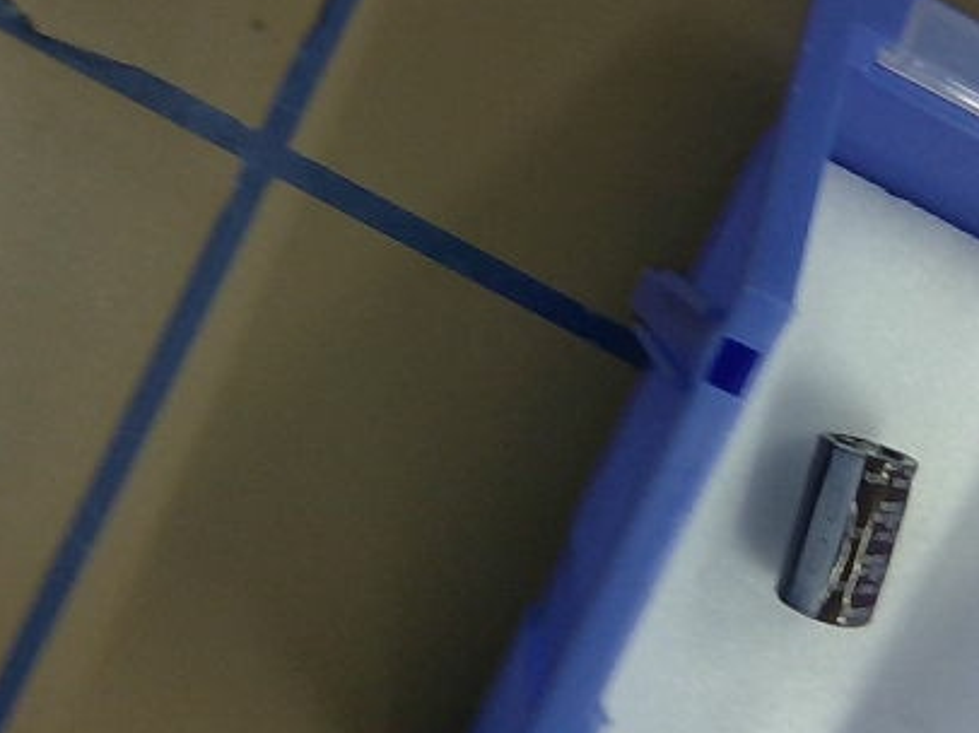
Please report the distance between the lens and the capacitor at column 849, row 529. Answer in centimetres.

Roughly 34.4 cm

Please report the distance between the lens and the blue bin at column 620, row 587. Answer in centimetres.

Roughly 24.6 cm

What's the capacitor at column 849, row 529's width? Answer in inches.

Roughly 1.2 in

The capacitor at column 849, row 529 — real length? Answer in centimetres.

Roughly 5.8 cm

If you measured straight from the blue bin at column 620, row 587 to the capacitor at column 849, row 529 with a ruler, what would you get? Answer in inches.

Roughly 4.8 in

